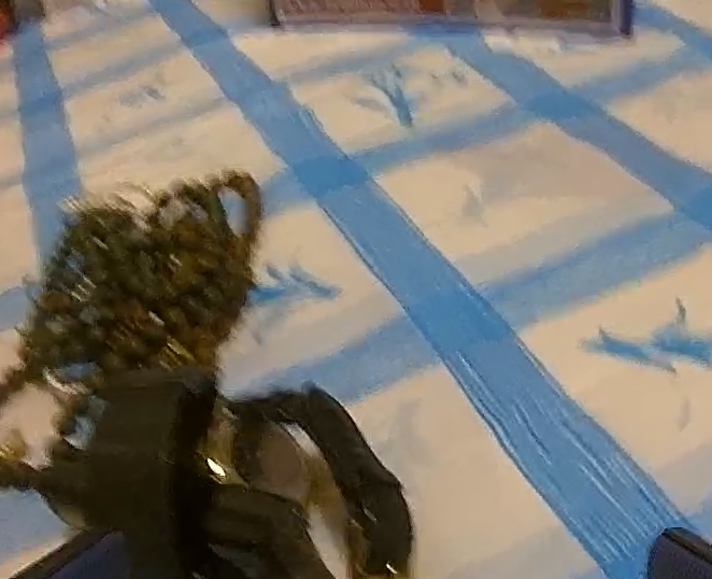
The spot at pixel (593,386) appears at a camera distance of 23.1 cm.
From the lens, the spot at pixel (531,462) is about 21.3 cm away.
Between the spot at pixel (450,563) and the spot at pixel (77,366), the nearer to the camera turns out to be the spot at pixel (450,563).
